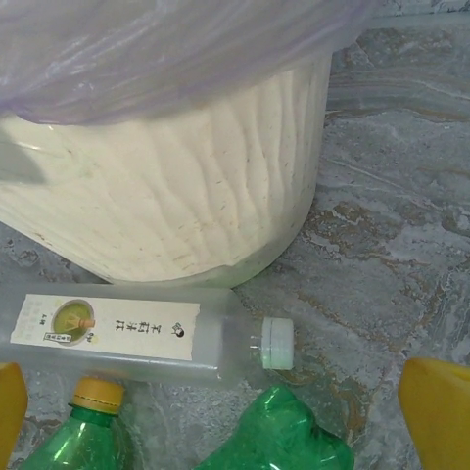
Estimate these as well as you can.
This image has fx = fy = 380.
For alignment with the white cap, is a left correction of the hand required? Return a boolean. False
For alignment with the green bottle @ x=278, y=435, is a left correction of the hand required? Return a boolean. False
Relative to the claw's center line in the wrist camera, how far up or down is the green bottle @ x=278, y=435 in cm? Down 9.8 cm.
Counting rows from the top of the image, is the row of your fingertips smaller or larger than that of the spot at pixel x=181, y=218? Larger.
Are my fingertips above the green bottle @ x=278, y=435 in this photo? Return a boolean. True.
